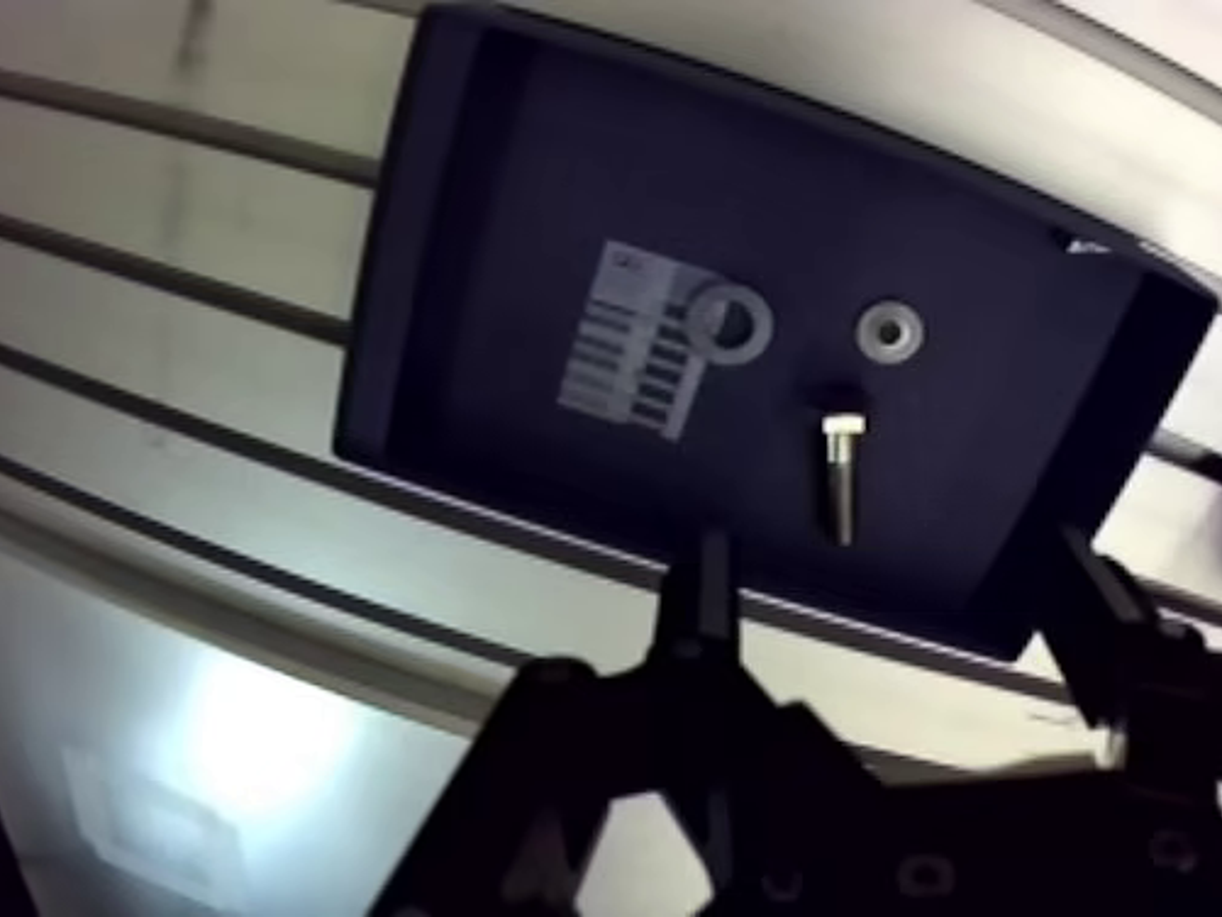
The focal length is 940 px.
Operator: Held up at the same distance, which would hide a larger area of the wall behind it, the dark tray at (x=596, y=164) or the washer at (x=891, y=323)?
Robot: the dark tray
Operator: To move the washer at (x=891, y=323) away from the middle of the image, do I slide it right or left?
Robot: right
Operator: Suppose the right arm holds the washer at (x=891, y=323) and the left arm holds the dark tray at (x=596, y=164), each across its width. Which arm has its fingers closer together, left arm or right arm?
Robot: right arm
